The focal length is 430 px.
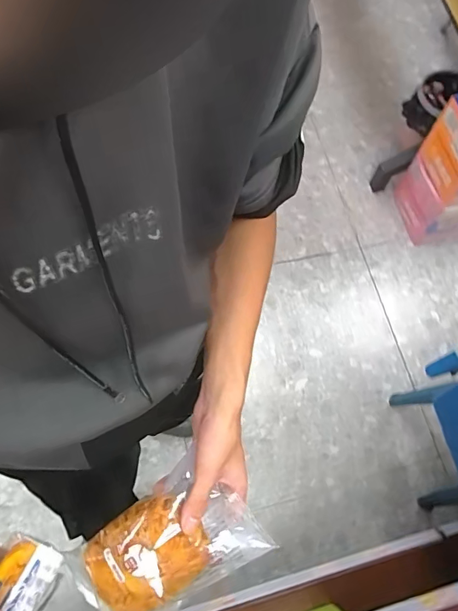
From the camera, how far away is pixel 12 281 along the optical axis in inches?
8.99

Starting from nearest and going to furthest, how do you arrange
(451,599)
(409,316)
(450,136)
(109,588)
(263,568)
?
(109,588) → (451,599) → (263,568) → (450,136) → (409,316)

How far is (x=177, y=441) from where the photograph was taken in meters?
1.348

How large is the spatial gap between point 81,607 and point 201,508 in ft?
3.412

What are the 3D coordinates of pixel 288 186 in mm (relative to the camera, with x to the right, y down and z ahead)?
(55, -108, 400)

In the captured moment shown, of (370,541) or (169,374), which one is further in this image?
(370,541)

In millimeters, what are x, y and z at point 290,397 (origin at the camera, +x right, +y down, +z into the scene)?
(207, 312, 1438)

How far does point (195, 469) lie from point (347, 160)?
169.1cm

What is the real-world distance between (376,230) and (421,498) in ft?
3.236

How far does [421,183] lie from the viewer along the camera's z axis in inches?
61.44

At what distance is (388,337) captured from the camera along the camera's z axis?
5.012 feet

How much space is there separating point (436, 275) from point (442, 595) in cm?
113.8

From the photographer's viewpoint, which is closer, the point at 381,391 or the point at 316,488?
the point at 316,488

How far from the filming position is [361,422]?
4.673ft

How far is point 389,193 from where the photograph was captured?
1.756 metres

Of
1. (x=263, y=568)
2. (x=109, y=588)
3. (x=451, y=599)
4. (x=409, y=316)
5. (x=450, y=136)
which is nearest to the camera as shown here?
(x=109, y=588)

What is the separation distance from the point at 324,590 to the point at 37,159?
132.2 centimetres

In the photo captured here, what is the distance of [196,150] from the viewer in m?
0.288

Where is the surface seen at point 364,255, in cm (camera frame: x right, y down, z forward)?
(52.8, -19.0, 168.0)

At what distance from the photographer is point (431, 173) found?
1496 mm

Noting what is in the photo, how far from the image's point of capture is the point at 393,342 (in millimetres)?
1523

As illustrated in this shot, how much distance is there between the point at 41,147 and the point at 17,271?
0.068 metres

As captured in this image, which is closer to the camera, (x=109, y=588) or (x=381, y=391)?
(x=109, y=588)
